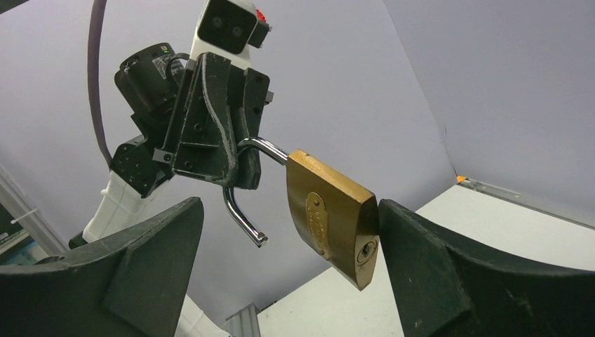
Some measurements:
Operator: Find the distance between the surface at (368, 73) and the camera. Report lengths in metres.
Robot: 0.839 m.
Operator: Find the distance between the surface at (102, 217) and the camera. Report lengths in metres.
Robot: 0.427 m.
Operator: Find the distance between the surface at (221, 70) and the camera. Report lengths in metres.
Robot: 0.237 m.
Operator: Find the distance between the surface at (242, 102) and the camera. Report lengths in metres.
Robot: 0.237 m.
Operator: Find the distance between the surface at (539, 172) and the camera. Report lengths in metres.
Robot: 0.678 m.
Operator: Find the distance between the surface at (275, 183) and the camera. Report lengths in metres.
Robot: 0.834 m.
